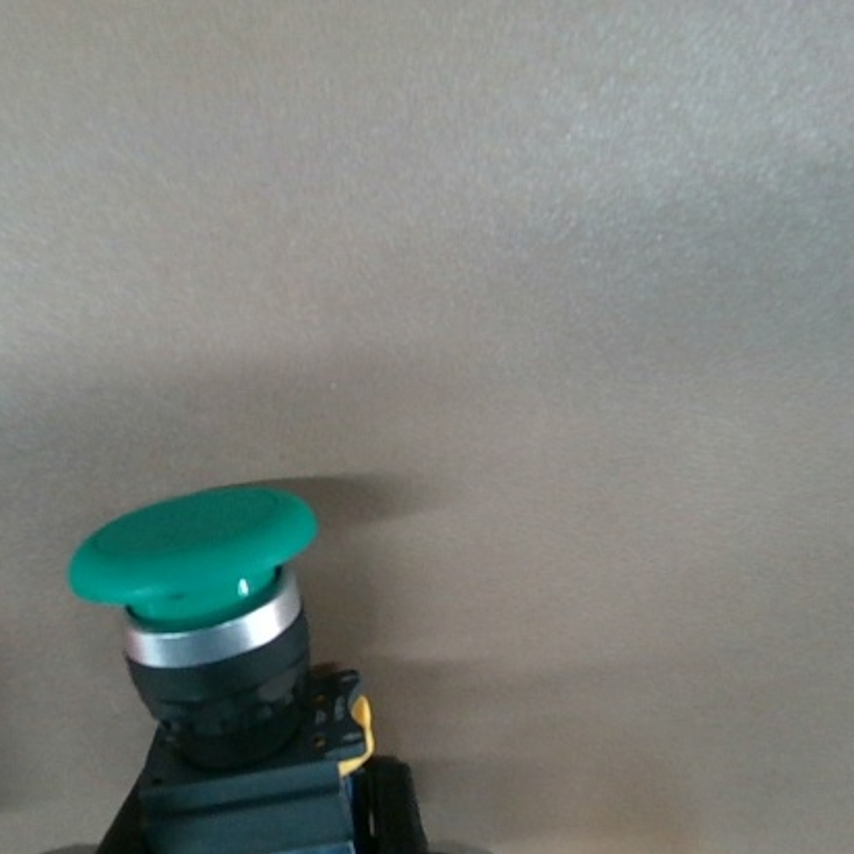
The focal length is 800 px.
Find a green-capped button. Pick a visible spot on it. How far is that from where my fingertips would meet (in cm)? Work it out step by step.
Where the fingertips would meet: at (276, 808), depth ≈ 16.4 cm
Green-capped button: at (189, 563), depth ≈ 11.8 cm
Forward = object depth − fingertip depth = 11.8 − 16.4 = -4.6 cm
Right of the fingertips ≈ -1.0 cm
Down from the fingertips ≈ -5.4 cm
Distance = √(forward² + right² + down²) = √((-4.6)² + (-1.0)² + (-5.4)²) = 7.2 cm
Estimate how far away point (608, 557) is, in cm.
14.3
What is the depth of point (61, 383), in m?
0.139
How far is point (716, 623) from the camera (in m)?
0.146
